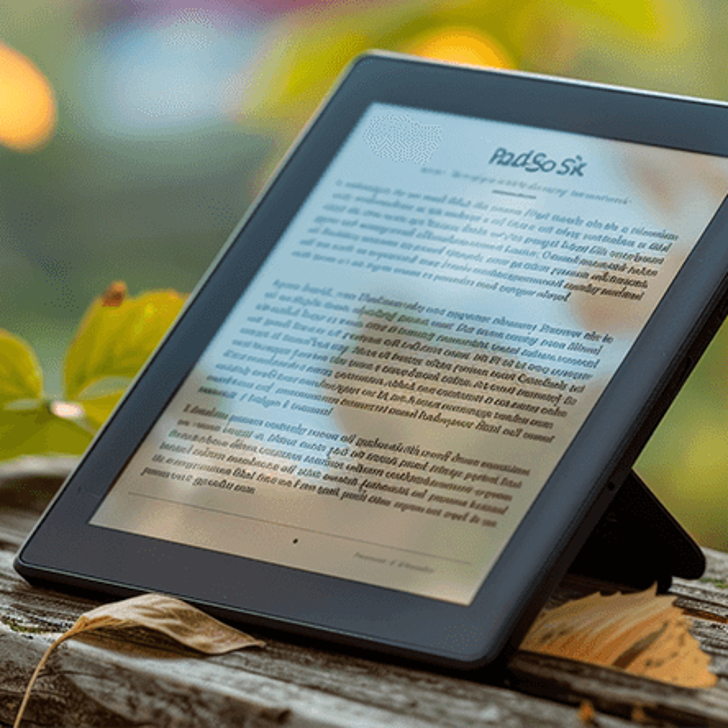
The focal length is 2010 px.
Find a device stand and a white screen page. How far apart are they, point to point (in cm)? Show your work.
Device stand: pixel (638, 543), depth ≈ 48.2 cm
White screen page: pixel (420, 350), depth ≈ 46.9 cm
Offset in the image plane ≈ 7.1 cm
Depth offset = 48.2 - 46.9 = 1.3 cm
Total distance = sqrt(offset in the image plane^2 + depth offset^2) = sqrt(7.1^2 + 1.3^2) = 7.2 cm
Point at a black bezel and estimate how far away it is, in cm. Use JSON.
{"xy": [586, 453], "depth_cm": 43.8}
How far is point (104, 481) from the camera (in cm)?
48.3
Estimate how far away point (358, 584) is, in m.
0.441
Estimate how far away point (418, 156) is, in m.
0.504
